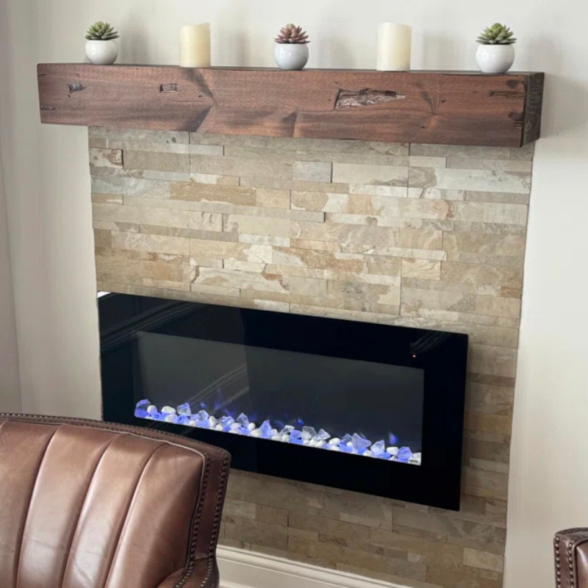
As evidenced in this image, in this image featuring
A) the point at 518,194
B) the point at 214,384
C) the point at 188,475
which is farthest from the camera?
the point at 214,384

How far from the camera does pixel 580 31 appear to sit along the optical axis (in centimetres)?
210

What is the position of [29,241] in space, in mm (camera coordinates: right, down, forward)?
(-890, -176, 2900)

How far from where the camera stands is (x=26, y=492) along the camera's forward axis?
6.63ft

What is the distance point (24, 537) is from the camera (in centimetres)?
200

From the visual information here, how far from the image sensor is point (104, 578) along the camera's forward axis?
75.2 inches

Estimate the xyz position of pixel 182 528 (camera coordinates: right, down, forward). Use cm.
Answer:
(-24, 51, 188)

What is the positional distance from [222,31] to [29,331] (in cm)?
125

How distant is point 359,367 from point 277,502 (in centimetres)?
58

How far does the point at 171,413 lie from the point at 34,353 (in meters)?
0.60

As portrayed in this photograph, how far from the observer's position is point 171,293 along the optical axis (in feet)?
8.90

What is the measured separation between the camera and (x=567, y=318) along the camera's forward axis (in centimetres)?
229

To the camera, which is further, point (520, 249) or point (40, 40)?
point (40, 40)

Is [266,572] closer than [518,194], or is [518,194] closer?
[518,194]

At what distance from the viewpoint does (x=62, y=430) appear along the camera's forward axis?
2059 millimetres

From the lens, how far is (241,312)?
2.59m

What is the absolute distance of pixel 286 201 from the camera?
2492 millimetres

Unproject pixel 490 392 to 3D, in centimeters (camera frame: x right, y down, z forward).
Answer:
(55, 27, 240)

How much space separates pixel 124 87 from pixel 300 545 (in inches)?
59.0

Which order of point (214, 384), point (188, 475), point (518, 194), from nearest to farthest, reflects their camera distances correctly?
point (188, 475) < point (518, 194) < point (214, 384)

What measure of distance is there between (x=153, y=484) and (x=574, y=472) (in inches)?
46.4

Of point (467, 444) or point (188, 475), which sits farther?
point (467, 444)

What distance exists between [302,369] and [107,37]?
110cm
